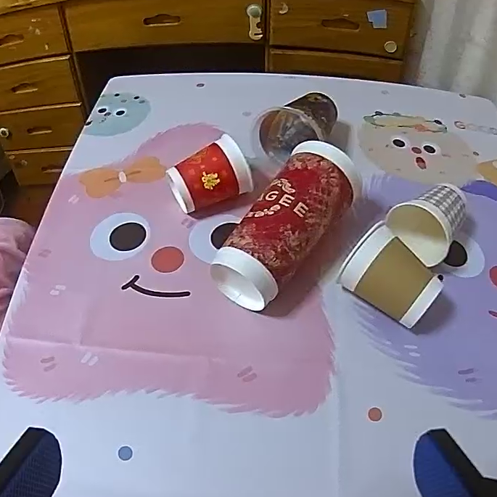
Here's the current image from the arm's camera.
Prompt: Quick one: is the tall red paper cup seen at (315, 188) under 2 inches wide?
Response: no

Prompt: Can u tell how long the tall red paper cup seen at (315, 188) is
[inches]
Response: 7.8

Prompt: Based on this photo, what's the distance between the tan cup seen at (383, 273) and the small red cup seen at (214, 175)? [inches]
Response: 8.5

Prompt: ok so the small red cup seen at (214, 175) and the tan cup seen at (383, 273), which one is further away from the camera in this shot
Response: small red cup

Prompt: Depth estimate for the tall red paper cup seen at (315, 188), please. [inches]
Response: 17.0

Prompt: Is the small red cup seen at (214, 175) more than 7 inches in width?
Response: no

